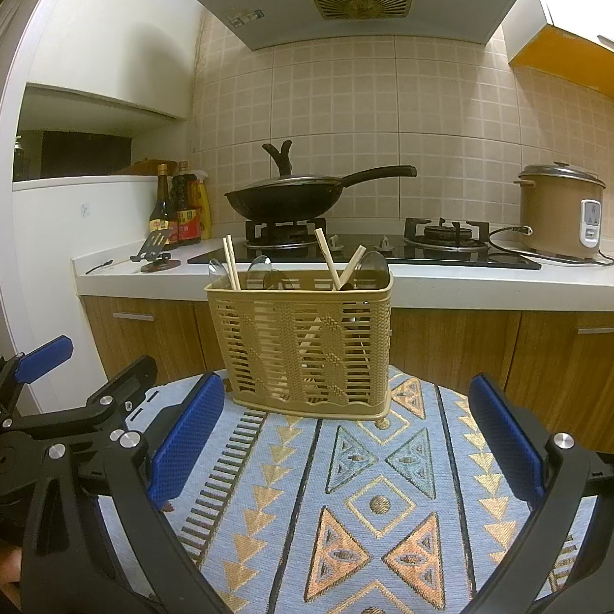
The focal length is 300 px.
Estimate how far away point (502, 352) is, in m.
0.49
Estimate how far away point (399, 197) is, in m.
0.99
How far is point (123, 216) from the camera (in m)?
0.71
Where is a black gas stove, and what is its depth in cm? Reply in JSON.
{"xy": [449, 241], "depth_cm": 68.4}
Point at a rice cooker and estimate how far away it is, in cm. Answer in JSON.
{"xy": [561, 195], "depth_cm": 60.1}
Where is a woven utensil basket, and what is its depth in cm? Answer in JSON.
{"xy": [304, 351], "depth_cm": 28.7}
